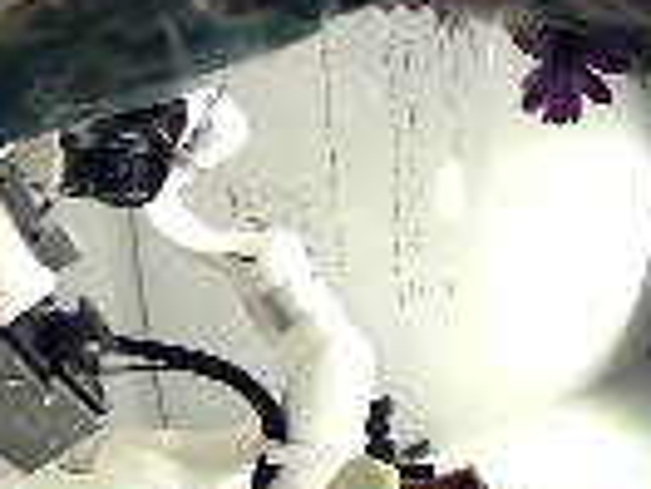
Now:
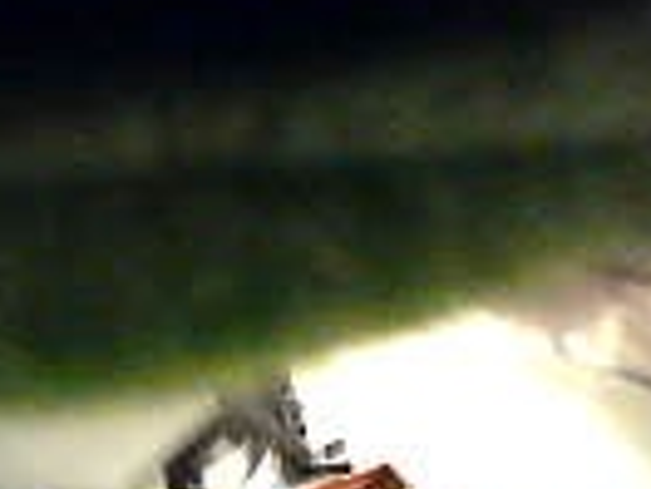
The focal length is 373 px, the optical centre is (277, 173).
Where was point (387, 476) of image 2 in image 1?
[468, 481]
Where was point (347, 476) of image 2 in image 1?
[429, 479]
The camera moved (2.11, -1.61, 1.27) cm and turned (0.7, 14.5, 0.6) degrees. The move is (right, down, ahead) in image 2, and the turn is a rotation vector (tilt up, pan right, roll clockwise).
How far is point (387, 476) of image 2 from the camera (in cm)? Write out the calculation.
Same point in image 1: (468, 481)
Lens distortion: too large to triangulate
Estimated depth ≈ 121.8 cm
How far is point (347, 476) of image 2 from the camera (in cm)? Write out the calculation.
Same point in image 1: (429, 479)
Lens distortion: too large to triangulate
Estimated depth ≈ 121.0 cm
